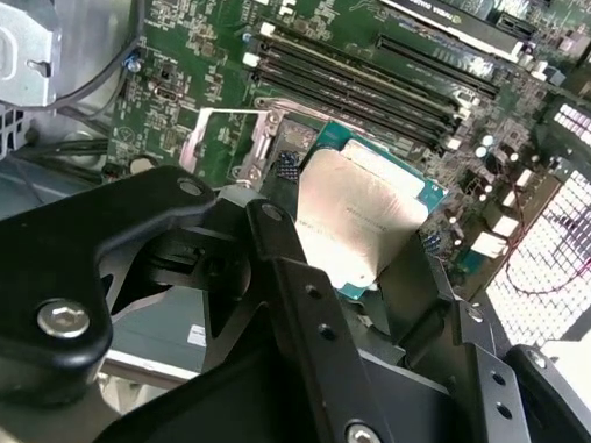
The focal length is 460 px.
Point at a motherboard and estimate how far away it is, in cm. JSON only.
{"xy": [444, 66], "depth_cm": 30.6}
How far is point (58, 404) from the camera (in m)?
0.063
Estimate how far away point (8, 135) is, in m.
0.323
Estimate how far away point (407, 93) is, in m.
0.315
